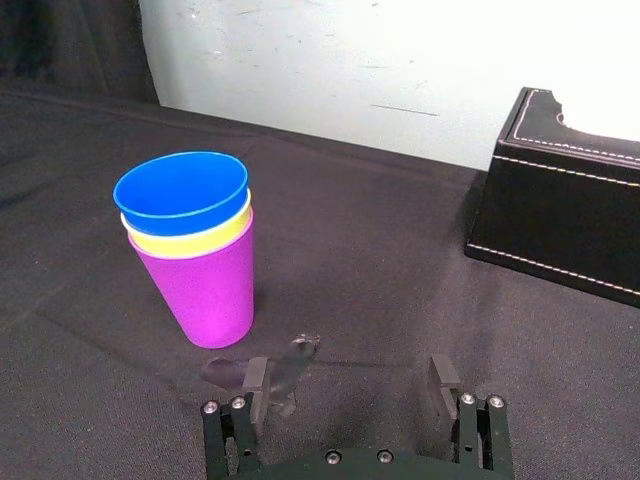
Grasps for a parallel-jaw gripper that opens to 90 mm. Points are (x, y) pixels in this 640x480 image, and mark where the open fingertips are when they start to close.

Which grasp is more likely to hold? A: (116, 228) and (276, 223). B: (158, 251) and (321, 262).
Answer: A

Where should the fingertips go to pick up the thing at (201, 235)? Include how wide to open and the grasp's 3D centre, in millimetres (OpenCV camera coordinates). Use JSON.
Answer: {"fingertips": [[108, 250], [272, 212]], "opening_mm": 83, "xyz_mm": [-66, -8, 203]}

